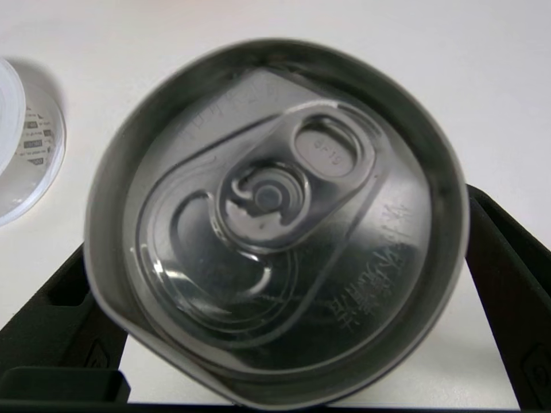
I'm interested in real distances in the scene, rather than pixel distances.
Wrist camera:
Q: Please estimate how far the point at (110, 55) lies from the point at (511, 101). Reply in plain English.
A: It comes to 10.2 inches.
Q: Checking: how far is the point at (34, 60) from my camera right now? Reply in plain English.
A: Looks like 10.3 inches.
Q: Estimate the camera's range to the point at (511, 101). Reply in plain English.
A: I'd estimate 8.5 inches.
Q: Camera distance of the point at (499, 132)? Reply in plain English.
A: 8.3 inches.
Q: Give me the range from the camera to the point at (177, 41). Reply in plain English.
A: Roughly 10.0 inches from the viewpoint.
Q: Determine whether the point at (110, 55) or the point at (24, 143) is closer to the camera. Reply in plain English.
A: That's the point at (24, 143).
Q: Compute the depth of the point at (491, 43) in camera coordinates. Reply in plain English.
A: The camera is 9.1 inches from the point at (491, 43).
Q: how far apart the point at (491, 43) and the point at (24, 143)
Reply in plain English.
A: It comes to 11.2 inches.
